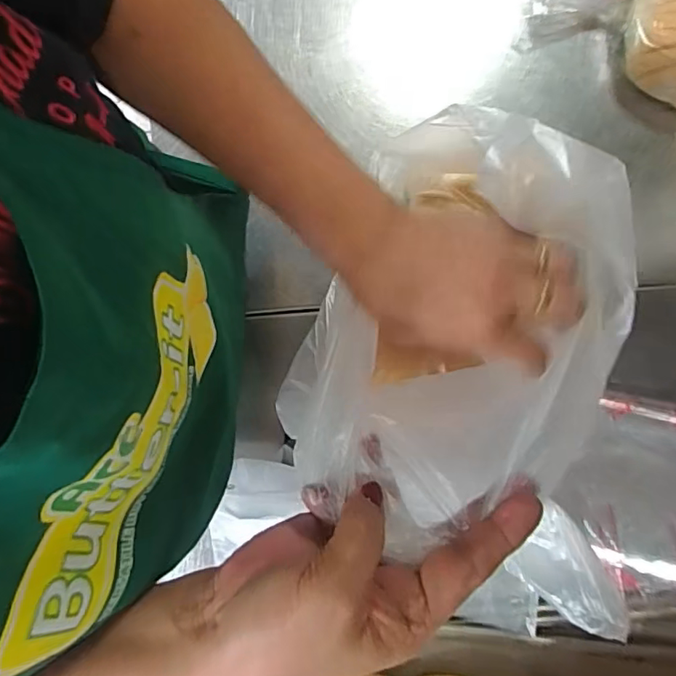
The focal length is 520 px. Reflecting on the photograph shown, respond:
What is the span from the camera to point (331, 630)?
0.708ft

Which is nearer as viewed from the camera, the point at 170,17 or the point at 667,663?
the point at 170,17

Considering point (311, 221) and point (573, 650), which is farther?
point (573, 650)

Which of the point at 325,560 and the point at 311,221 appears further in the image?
the point at 311,221

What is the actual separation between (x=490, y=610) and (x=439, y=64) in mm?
475

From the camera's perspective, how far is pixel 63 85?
172mm

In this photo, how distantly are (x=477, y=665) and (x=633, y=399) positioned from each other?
0.250 meters

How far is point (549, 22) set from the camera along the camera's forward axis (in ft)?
1.510

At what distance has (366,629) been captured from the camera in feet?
0.746

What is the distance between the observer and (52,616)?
0.650 ft

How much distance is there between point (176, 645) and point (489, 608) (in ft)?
1.018

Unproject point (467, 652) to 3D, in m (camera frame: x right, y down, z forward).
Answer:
(0.100, 0.248, 0.459)

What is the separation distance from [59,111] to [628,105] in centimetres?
49.1

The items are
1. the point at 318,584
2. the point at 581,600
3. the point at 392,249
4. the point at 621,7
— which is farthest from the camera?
the point at 621,7

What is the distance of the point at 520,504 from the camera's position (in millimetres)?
259

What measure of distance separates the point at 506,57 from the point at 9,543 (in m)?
0.514

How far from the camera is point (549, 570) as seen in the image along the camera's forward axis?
1.346 ft

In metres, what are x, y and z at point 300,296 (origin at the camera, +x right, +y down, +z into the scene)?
(-0.036, -0.039, 0.465)

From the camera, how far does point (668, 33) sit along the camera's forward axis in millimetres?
424

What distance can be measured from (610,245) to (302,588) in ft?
0.814

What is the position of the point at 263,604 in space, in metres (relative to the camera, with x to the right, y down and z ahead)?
(-0.032, 0.107, 0.223)

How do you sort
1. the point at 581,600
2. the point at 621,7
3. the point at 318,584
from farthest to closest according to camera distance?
the point at 621,7, the point at 581,600, the point at 318,584

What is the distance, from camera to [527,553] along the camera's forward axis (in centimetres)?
42.0
